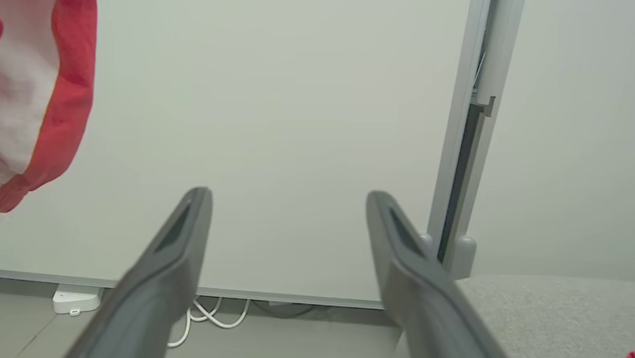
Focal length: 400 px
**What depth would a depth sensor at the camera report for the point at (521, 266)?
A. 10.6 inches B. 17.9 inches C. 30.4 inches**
C. 30.4 inches

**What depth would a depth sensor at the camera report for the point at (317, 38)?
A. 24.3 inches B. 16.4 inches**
A. 24.3 inches

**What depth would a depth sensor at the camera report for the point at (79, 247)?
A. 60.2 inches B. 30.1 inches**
B. 30.1 inches

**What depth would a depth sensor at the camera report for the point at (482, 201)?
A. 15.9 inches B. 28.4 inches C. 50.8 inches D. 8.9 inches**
B. 28.4 inches

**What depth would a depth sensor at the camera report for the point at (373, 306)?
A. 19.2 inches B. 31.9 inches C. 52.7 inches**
B. 31.9 inches

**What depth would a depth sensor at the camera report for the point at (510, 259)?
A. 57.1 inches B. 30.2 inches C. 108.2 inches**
B. 30.2 inches

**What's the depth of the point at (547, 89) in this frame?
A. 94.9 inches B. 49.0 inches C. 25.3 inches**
C. 25.3 inches

